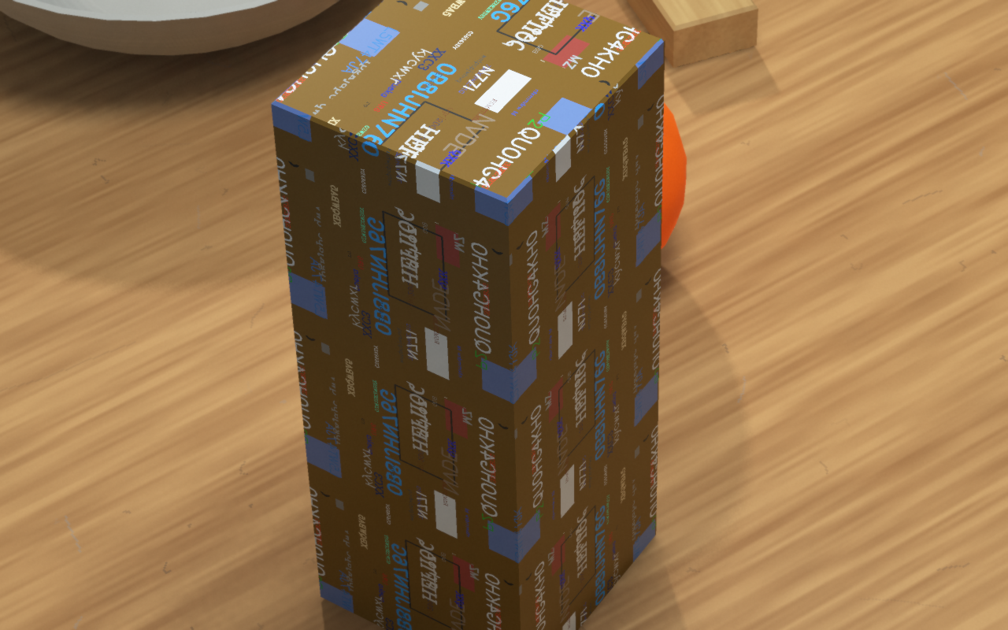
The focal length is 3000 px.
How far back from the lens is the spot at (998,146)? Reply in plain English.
The range from the camera to the spot at (998,146) is 98 cm.

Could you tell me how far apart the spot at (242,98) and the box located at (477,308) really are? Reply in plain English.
A straight line from the spot at (242,98) to the box located at (477,308) would be 30 cm long.

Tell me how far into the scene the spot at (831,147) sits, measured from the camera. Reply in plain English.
From the look of it, the spot at (831,147) is 98 cm from the camera.

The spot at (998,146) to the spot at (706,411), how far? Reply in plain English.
Measured in 3D, the distance from the spot at (998,146) to the spot at (706,411) is 16 cm.

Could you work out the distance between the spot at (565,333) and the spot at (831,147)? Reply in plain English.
distance from the spot at (565,333) to the spot at (831,147) is roughly 26 cm

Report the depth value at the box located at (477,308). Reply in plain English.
Looking through the camera, the box located at (477,308) is about 73 cm away.

